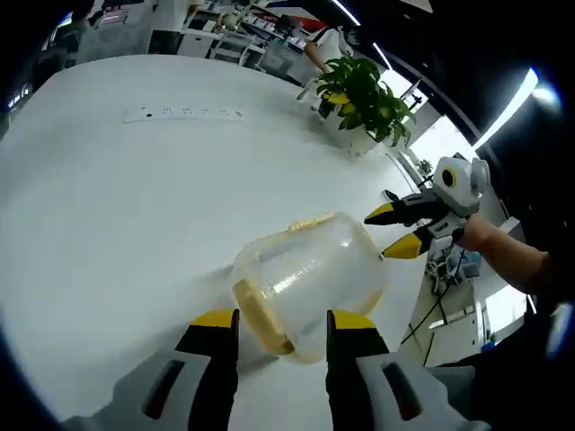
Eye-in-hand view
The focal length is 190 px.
please estimate depth for point 212,143
Give it in inches. 11 inches
If I'm looking through this camera, how far away is point 262,117 in inches? 17 inches
Point 212,143 is how far from point 418,267 in inches? 25 inches
What's the 3D distance point 397,162 to point 423,97 in inches? 202 inches
Find the distance between point 418,267 and the camera. Give it in inches. 19 inches
How far does point 415,255 lie from the point of view of this shot in inches? 7 inches
Along the viewing direction, how far away is point 423,97 in inches? 142 inches
